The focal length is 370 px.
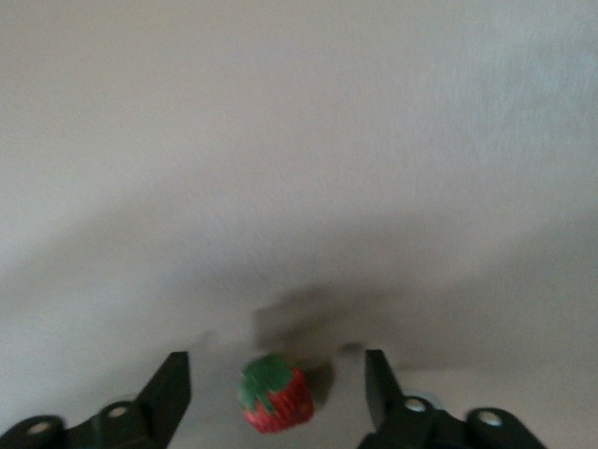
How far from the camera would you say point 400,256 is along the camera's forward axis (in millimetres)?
161

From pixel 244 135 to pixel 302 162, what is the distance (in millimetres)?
31

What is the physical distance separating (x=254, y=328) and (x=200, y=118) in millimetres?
106

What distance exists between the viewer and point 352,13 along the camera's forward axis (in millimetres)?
155

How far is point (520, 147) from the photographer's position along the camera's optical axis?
144mm

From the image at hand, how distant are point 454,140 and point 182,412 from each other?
0.502ft

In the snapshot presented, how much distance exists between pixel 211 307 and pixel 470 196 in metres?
0.132

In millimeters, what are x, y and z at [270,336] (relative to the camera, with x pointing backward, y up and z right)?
(-182, -55, -14)

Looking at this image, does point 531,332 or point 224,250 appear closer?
point 531,332

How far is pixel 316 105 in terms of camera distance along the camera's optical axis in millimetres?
164

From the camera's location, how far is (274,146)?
0.171m

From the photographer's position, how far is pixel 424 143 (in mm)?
153

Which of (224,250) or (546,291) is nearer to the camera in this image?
(546,291)

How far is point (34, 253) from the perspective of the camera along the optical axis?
0.217 metres

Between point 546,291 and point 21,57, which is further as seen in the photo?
point 21,57

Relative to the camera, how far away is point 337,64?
0.523 feet

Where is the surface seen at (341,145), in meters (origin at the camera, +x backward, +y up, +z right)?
(-0.163, 0.035, 0.018)

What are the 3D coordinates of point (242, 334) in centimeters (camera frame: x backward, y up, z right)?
(-18.6, -5.5, -2.8)

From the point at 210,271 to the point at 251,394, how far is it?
62 mm

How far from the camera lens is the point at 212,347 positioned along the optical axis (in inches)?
7.55

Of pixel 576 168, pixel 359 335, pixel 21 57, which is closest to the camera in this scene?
pixel 576 168

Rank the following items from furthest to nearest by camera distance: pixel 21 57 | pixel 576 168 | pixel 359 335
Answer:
pixel 21 57, pixel 359 335, pixel 576 168

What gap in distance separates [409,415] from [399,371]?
0.066m
